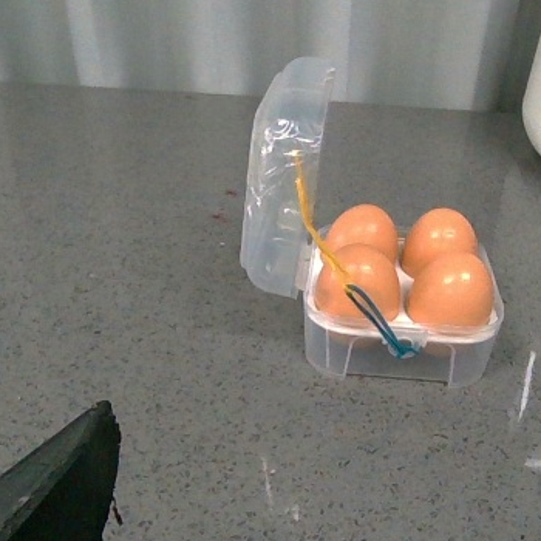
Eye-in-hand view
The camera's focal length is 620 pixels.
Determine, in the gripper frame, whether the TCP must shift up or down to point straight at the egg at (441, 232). Down
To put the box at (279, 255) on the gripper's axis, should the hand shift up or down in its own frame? Down
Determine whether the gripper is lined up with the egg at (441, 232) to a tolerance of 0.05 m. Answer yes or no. No
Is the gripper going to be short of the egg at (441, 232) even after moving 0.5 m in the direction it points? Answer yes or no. No
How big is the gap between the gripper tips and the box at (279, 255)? 0.200 m
